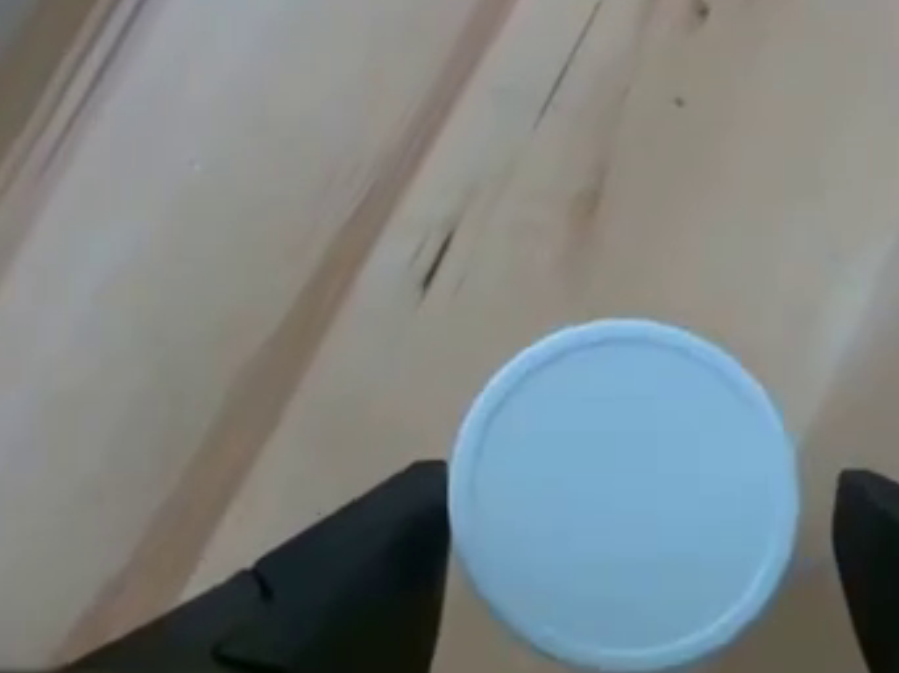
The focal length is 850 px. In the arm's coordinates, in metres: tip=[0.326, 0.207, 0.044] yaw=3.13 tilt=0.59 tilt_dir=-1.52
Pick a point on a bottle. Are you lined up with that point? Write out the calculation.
Bottle: at (626, 495)
Spot straight below the gripper: (657, 513)
Offset right in the image ≈ -0.005 m
Offset up in the image ≈ -0.001 m
Image right, in the arm's axes = (cos(yaw), sin(yaw)) = (cos(3.13), sin(3.13)) = (-1.000, 0.012)
Image up, in the arm's axes = (-sin(yaw), cos(yaw)) = (-0.012, -1.000)
Move = offset right × image right + offset up × image up = -0.005 × (-1.000, 0.012) + (-0.001) × (-0.012, -1.000) = (0.005, 0.001) m
Goal = tip + move = (0.326, 0.207) + (0.005, 0.001) = (0.331, 0.208) m
Distance to move = √(0.005² + 0.001²) = 0.005 m
Lined up (within 0.02 m)? 0.005 < 0.02, so yes
